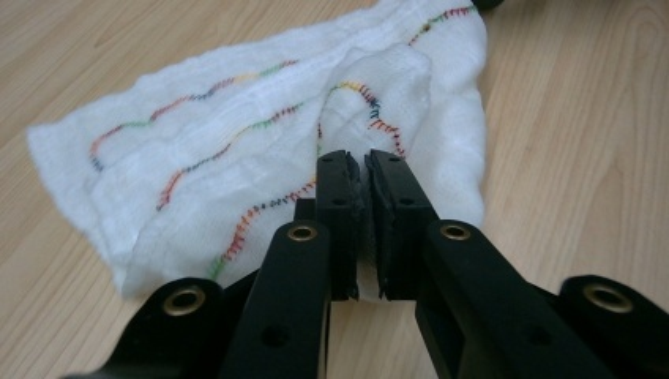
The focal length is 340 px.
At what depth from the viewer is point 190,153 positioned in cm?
16.5

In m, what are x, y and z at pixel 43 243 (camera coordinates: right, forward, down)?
(-0.135, 0.157, 0.025)

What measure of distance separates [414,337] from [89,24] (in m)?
0.271

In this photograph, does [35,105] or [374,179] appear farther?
[35,105]

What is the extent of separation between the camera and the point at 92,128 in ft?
0.592

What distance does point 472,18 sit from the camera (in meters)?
0.175

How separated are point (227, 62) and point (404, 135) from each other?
0.123 meters

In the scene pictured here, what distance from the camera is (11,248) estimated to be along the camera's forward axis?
15.7 cm

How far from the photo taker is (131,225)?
0.149m

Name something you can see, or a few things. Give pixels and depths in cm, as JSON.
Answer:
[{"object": "cloth", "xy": [261, 135], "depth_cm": 16.6}]

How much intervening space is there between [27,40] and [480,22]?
0.915ft

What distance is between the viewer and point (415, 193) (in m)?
0.086

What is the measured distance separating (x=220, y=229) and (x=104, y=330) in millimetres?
72

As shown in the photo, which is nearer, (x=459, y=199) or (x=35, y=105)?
(x=459, y=199)

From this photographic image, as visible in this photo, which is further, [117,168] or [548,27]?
[548,27]

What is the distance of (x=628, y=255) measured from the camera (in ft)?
0.465

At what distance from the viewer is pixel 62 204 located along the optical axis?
166 millimetres

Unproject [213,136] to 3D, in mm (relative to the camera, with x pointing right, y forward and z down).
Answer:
(-59, 168, -26)
